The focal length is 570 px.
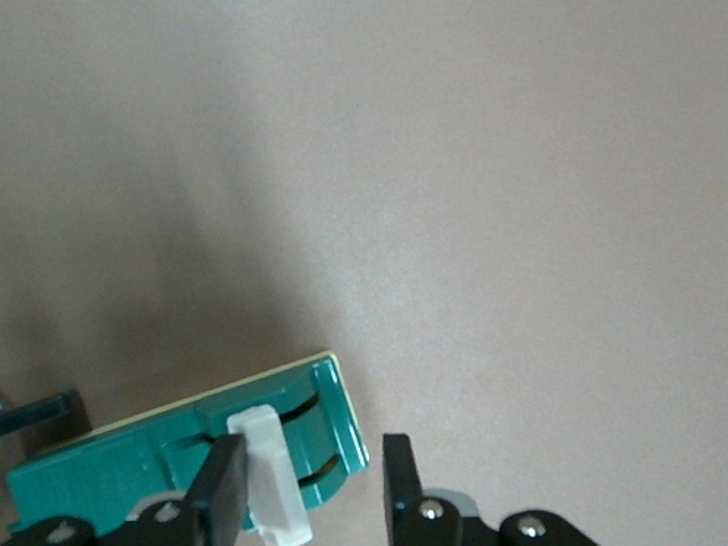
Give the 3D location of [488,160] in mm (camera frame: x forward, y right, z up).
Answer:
(243, 53, 48)

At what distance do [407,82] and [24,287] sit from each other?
0.176 m

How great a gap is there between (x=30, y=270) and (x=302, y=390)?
0.120 meters

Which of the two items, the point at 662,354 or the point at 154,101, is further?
the point at 662,354

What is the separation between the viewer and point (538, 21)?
0.812 ft

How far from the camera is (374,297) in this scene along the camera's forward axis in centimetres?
23.5

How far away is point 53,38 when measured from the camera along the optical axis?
8.69 inches

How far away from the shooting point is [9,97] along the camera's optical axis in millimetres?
218

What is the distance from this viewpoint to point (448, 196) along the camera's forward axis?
24.1cm

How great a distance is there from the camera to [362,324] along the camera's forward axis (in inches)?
9.24

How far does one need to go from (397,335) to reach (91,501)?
12.7 centimetres

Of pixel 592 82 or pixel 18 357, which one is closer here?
pixel 18 357

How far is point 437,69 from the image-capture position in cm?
24.1

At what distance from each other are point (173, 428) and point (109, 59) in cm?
14.8

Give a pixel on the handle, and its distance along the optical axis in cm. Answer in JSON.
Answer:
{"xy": [273, 479], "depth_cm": 15.4}

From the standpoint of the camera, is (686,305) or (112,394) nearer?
(112,394)

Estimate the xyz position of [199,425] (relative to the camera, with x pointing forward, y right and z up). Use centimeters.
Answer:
(19.3, -5.6, -5.2)

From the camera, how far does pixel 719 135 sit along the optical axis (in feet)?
0.845
